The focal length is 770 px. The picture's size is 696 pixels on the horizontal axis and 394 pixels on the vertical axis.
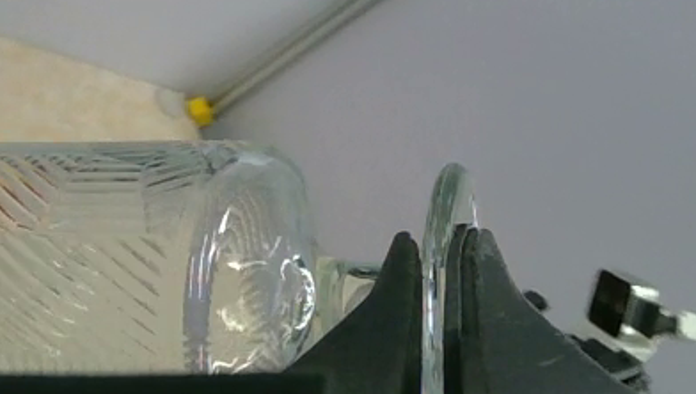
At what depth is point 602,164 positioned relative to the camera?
930 millimetres

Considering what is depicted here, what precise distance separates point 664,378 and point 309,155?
583mm

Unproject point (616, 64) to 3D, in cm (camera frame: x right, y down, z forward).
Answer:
(34.2, -16.8, 93.3)

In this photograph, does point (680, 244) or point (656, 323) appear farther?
point (680, 244)

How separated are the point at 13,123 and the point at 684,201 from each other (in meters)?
0.765

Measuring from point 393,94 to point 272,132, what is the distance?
20.7 cm

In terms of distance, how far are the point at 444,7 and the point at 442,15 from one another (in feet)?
0.034

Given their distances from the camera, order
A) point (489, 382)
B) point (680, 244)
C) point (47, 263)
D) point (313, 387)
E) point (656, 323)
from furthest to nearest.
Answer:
point (680, 244) > point (656, 323) > point (47, 263) > point (489, 382) > point (313, 387)

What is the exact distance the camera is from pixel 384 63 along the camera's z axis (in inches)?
43.60

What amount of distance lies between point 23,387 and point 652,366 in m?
0.919

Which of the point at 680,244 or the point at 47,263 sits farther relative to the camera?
the point at 680,244

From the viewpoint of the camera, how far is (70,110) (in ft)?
3.177

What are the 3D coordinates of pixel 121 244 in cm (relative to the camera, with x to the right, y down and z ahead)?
(-4.3, 0.9, 15.6)

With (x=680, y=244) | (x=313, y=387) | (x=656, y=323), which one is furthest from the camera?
(x=680, y=244)

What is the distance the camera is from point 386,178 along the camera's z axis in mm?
1091

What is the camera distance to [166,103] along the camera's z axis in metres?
1.146

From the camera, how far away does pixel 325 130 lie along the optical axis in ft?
3.763

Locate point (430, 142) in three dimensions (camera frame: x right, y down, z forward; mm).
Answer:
(117, -76, 1061)

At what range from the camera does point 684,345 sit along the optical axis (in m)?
0.846

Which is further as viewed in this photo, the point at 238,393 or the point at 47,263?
the point at 47,263

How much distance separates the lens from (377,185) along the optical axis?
1.097 m

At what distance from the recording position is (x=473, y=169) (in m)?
1.025

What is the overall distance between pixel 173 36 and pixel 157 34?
0.073 ft
